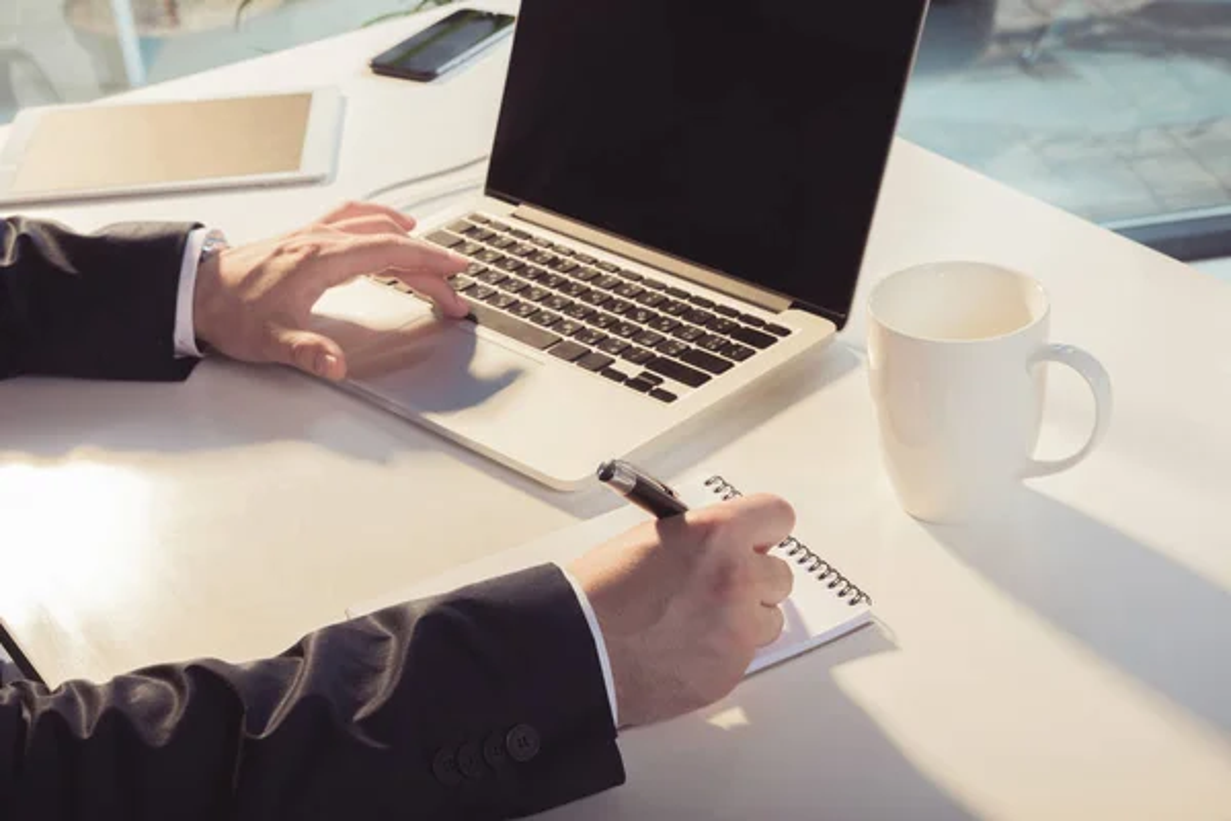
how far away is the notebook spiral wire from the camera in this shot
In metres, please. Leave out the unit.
0.926

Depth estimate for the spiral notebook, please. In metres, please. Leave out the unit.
0.896

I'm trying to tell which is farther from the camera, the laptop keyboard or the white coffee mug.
laptop keyboard

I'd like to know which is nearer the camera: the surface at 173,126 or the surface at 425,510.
surface at 425,510

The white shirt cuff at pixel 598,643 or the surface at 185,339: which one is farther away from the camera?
surface at 185,339

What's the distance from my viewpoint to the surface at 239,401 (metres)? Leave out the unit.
1.060

